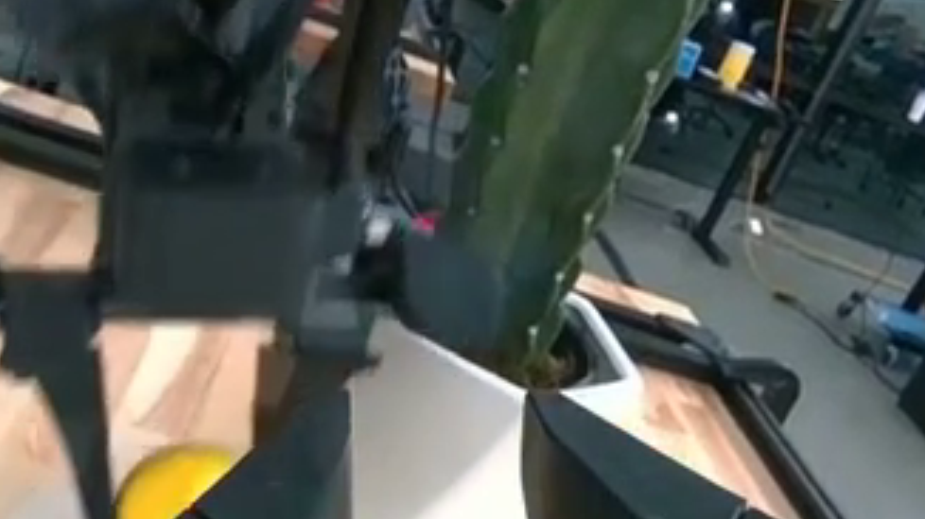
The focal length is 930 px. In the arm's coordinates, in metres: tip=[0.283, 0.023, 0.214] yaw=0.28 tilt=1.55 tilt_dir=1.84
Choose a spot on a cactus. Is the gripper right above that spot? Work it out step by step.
Cactus: pixel (605, 49)
Spot straight below the gripper: below the picture
Gap right in the picture ~ 0.069 m
Gap up in the picture ~ 0.252 m
Picture right, in the arm's axes = (cos(yaw), sin(yaw)) = (cos(0.28), sin(0.28)) = (0.961, 0.276)
Picture up, in the arm's axes = (-sin(yaw), cos(yaw)) = (-0.276, 0.961)
Move = gap right * picture right + gap up * picture up = 0.069 * (0.961, 0.276) + 0.252 * (-0.276, 0.961) = (-0.003, 0.261) m
Target = tip + move = (0.283, 0.023) + (-0.003, 0.261) = (0.280, 0.284) m
Length of the move = sqrt((-0.003)**2 + 0.261**2) = 0.261 m
Lined up (within 0.02 m)? 0.261 >= 0.02, so no
